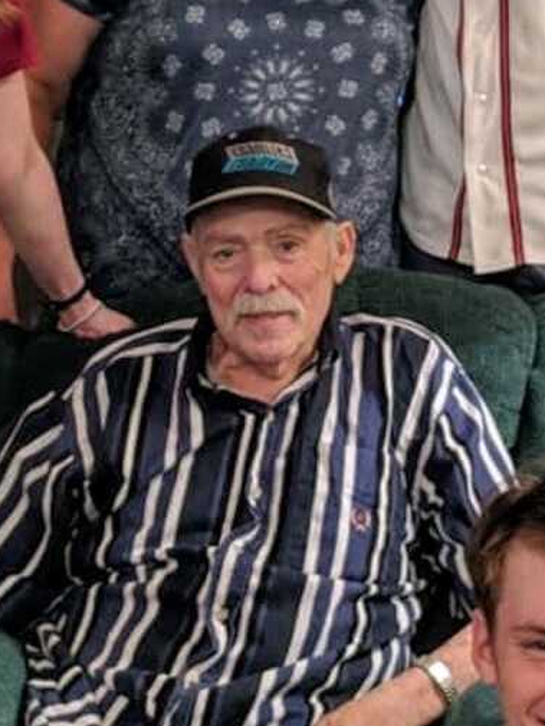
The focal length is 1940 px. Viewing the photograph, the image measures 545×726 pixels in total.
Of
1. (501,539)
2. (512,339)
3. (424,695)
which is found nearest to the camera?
(501,539)

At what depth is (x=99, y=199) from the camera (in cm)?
259

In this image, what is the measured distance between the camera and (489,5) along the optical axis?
2.56m

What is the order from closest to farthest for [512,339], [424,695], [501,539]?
[501,539], [424,695], [512,339]

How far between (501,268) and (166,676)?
847 millimetres

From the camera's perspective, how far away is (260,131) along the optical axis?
7.01 feet

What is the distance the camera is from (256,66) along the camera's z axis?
2.48 meters

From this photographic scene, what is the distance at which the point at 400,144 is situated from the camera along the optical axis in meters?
2.70

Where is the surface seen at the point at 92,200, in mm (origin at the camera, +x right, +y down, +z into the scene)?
(-241, -218, 2595)

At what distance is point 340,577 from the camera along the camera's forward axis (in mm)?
2053

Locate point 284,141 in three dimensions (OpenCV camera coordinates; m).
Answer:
(0.01, -0.24, 2.11)

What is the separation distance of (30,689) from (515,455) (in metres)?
0.70

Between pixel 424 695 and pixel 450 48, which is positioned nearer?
pixel 424 695

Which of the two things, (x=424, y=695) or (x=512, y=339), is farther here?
(x=512, y=339)

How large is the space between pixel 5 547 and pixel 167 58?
2.29 feet

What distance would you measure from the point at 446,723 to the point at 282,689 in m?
0.17

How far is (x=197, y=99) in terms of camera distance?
8.13ft

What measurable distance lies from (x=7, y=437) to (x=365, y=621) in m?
0.47

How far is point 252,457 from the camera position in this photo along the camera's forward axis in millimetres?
2096

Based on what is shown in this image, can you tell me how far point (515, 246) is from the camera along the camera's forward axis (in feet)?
8.53

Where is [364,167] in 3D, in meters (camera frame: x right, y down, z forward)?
(0.12, -0.26, 2.56)

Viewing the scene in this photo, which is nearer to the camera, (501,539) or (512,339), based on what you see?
(501,539)

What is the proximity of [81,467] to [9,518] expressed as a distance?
0.10 m
